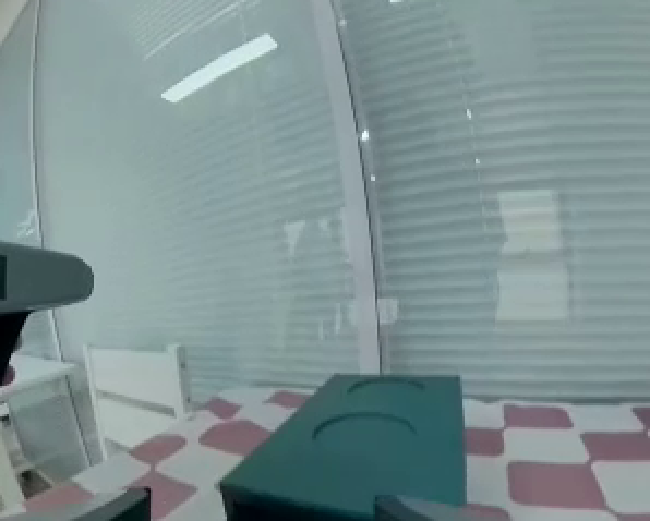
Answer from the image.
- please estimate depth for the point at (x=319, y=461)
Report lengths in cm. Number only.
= 20.3
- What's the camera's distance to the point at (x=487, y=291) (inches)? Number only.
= 17.0
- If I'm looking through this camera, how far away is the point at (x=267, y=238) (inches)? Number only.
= 21.7
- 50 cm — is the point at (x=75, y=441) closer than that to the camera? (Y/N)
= N
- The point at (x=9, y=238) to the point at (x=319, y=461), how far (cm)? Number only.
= 150.5
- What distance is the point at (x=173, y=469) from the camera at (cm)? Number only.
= 27.4
